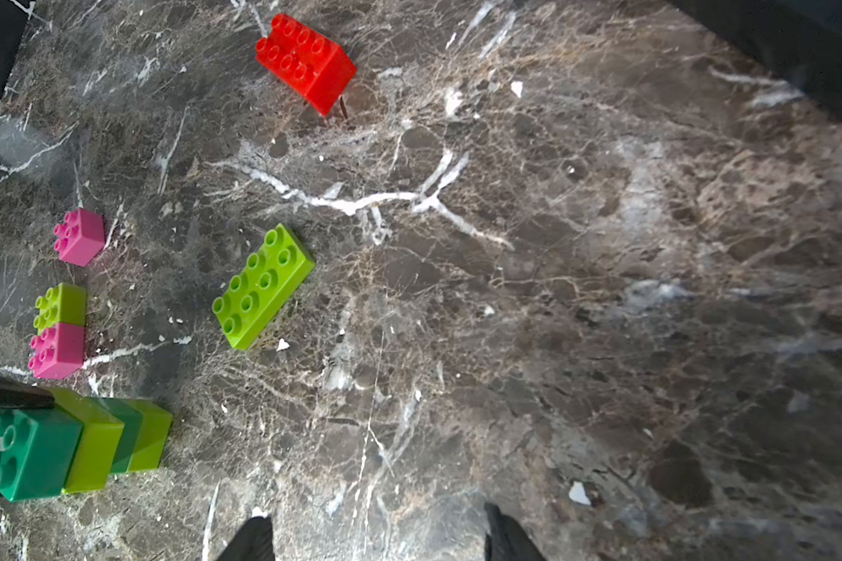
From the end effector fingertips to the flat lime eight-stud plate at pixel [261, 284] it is 6.2 inches.
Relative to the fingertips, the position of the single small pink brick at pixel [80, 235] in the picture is higher.
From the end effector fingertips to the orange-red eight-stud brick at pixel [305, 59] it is 9.2 inches.
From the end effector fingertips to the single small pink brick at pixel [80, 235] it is 13.8 inches.
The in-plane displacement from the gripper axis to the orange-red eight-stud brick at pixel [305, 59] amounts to 1.7 inches left and 3.7 inches up.
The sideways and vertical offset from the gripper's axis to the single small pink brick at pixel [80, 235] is 9.4 inches left and 0.9 inches down.
